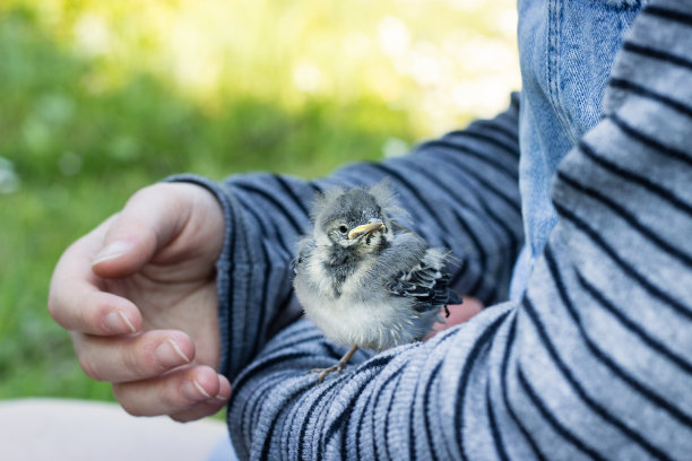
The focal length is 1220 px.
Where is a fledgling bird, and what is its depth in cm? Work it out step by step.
Location: (368, 275)
Edges: (334, 189), (397, 345)
Apparent span = sqrt((397 - 334)^2 + (345 - 189)^2) = 168 px
Physical span: about 7.0 cm
Depth = focal length * physical span / apparent span = 1220 * 7.0 / 168 = 50.8 cm
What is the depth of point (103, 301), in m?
0.470
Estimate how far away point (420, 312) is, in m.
0.507
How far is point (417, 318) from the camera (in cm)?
50.3
